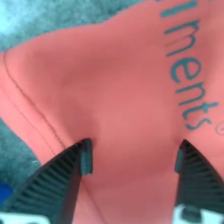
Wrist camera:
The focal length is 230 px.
depth of the stitched hem seen at (30, 104) Answer: 10.3 centimetres from the camera.
depth of point (113, 110) Answer: 11.2 centimetres from the camera.
depth of the red shirt seen at (110, 89) Answer: 10.7 centimetres from the camera.
depth of point (220, 179) Answer: 9.5 centimetres from the camera.
depth of point (37, 122) Answer: 10.8 centimetres from the camera.
